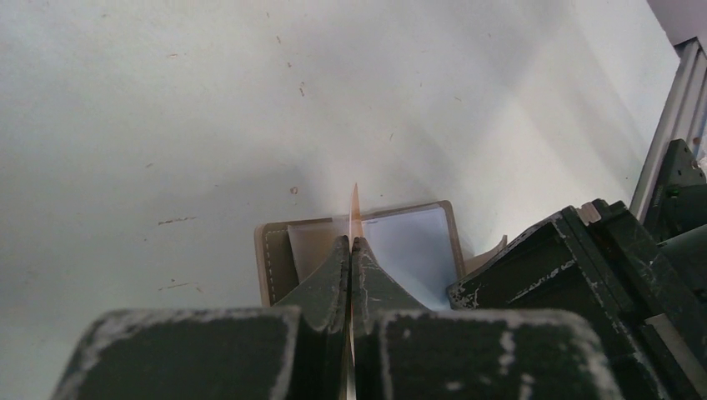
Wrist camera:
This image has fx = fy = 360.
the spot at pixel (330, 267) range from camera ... 10.7 cm
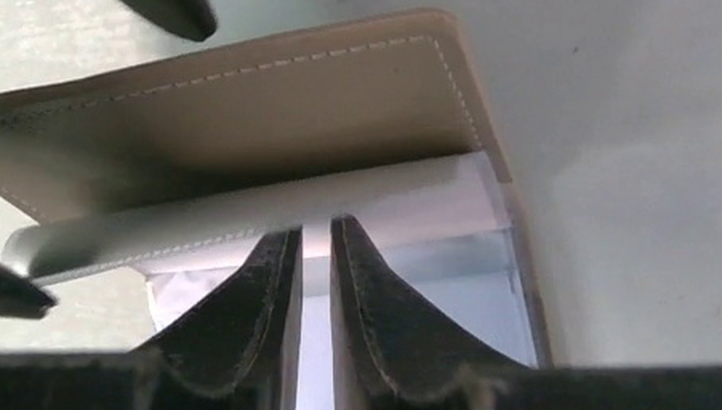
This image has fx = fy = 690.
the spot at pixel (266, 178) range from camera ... 13.2 cm
